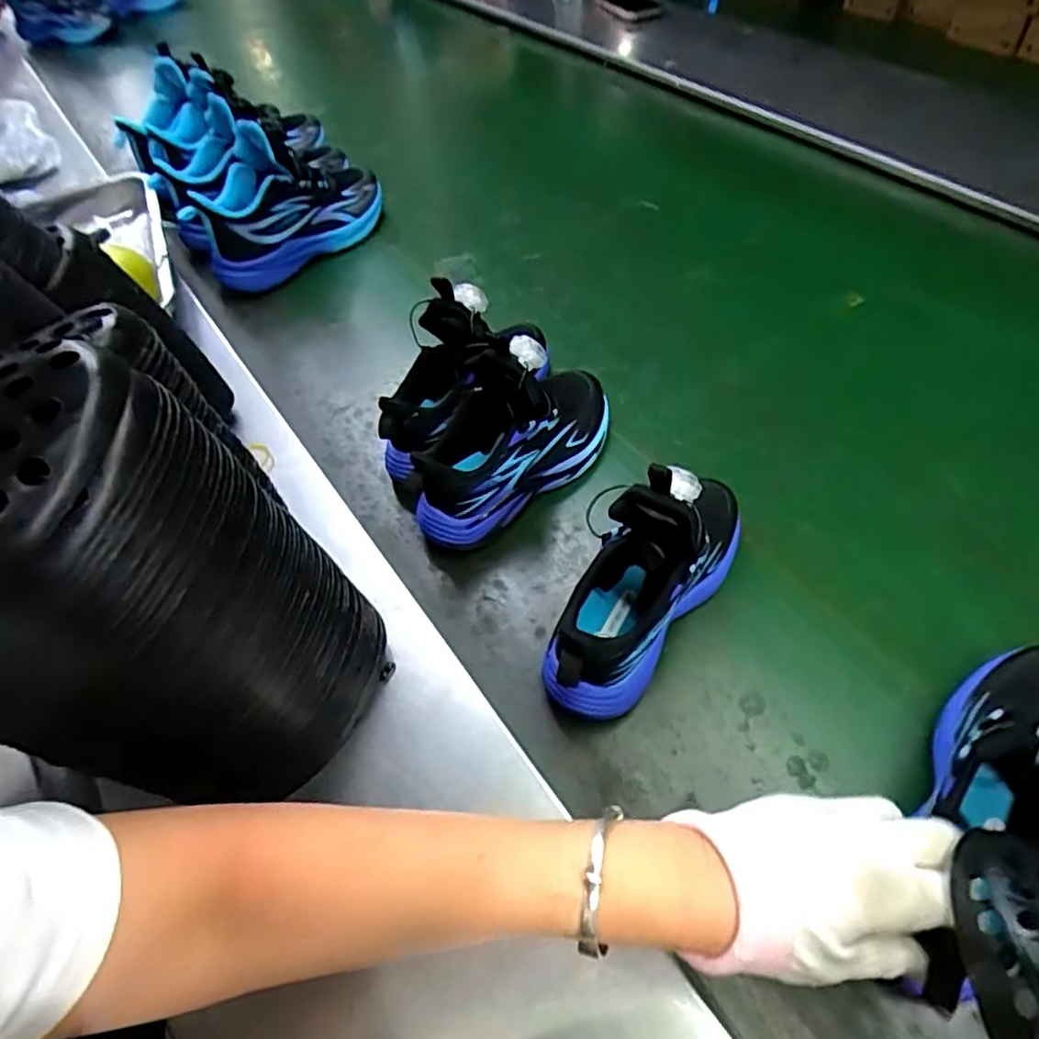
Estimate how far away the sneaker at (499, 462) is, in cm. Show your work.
Opposite edges: (564, 370), (445, 549)
True size across the line of sight ~ 17.0 cm
Size in the image = sqrt((564 - 445)**2 + (549 - 370)**2) = 215 px
Focal length ~ 660 px
Distance = focal length * true size / size in the image = 660 * 17.0 / 215 = 52.2 cm
